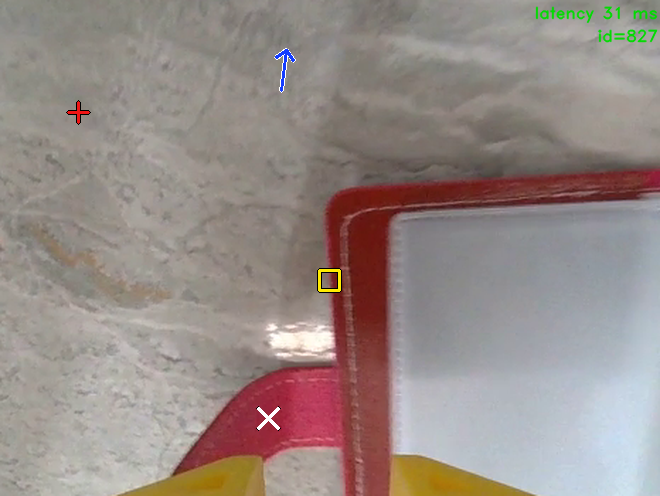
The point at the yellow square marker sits 11.8 cm from the camera.
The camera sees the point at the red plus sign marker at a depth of 11.1 cm.
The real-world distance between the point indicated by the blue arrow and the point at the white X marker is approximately 7.8 cm.
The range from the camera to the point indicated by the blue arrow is 10.4 cm.
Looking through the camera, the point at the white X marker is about 12.5 cm away.
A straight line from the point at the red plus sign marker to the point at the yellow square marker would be 6.1 cm long.
